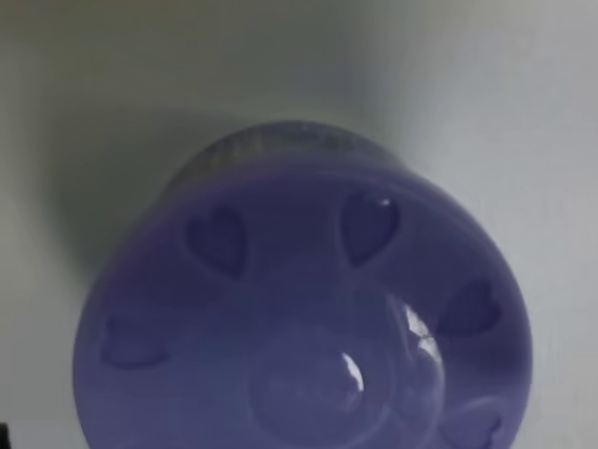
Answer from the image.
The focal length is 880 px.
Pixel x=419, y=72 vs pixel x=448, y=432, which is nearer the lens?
pixel x=448, y=432
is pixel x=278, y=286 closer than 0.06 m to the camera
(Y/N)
N
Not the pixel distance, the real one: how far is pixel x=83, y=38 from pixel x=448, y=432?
0.105 m
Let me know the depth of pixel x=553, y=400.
0.205 m
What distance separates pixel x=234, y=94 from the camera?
0.183 m
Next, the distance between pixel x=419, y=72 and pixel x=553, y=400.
0.083 m
